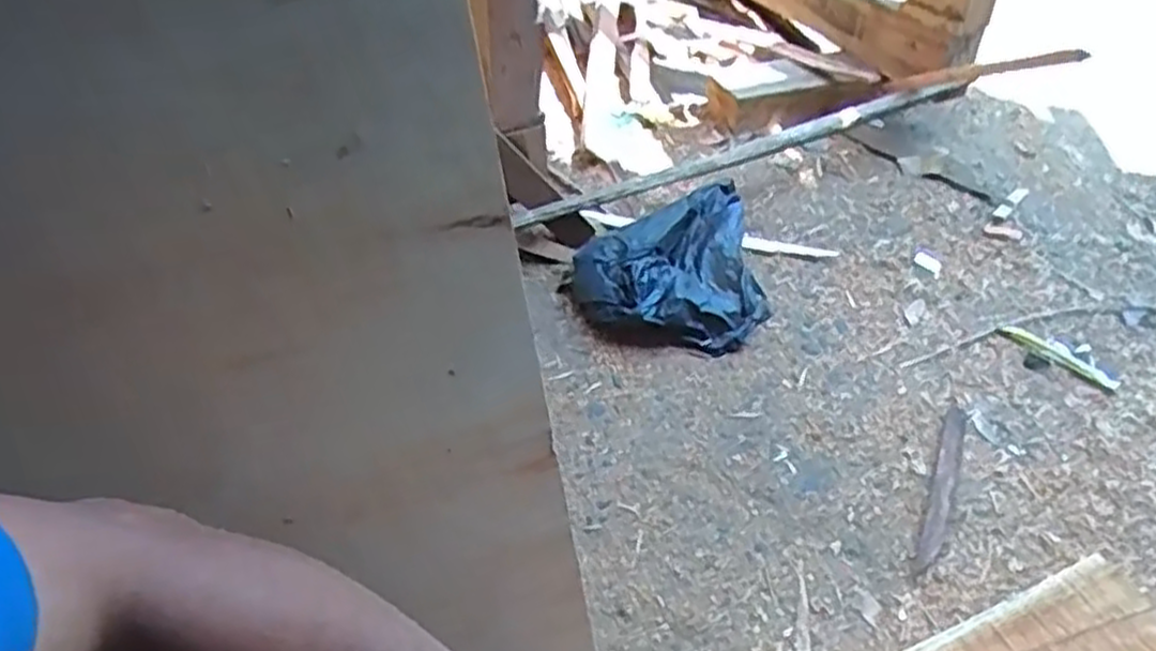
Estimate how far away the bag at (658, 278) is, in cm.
99.6
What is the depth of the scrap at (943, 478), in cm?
80.9
